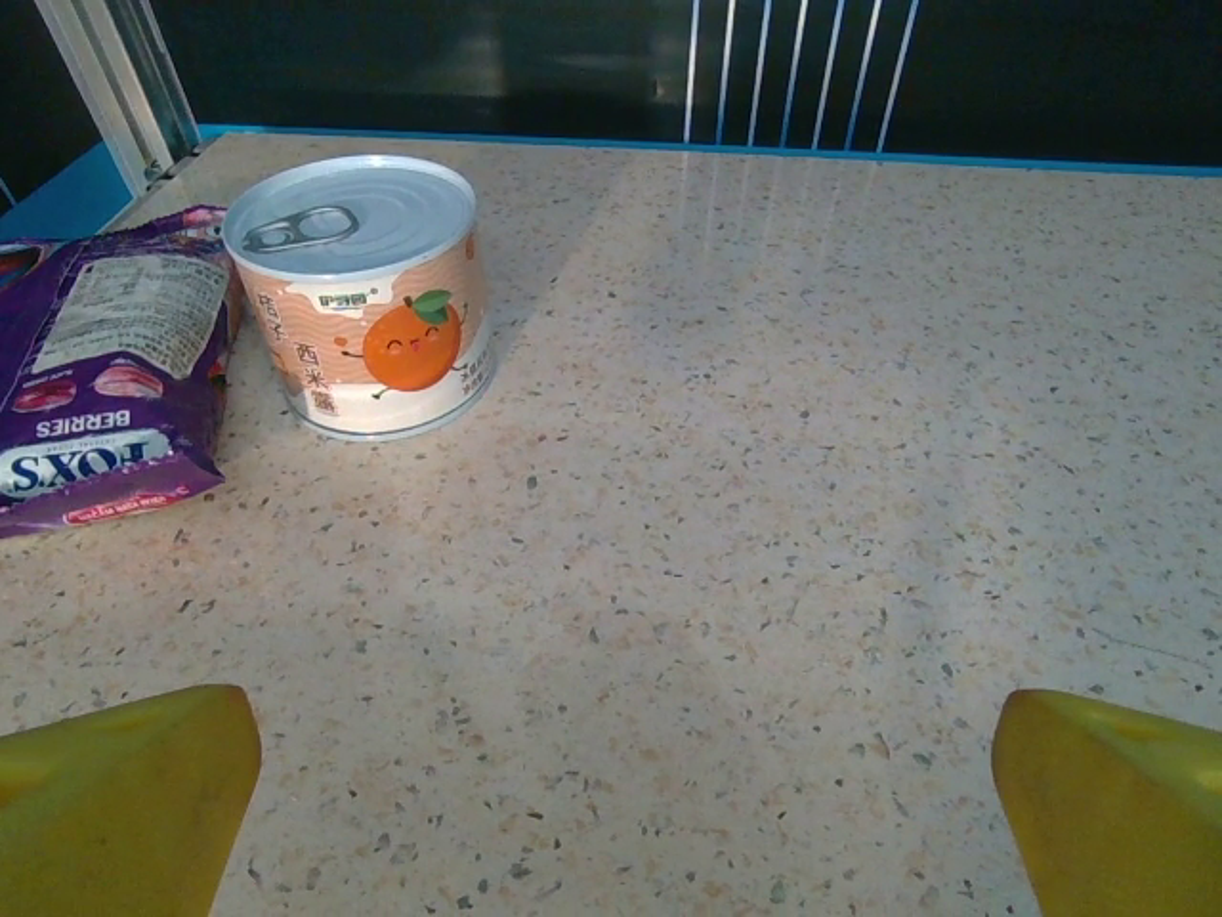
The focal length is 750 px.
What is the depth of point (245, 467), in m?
0.23
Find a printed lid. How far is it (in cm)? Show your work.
Location: (350, 218)
Edges: (223, 223), (475, 211)
Size in the image = sqrt((475 - 223)^2 + (223 - 211)^2) = 252 px
Real size: about 7.4 cm
Depth = focal length * real size / size in the image = 750 * 7.4 / 252 = 22.0 cm
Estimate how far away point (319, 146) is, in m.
0.41
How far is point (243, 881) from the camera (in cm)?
15.3
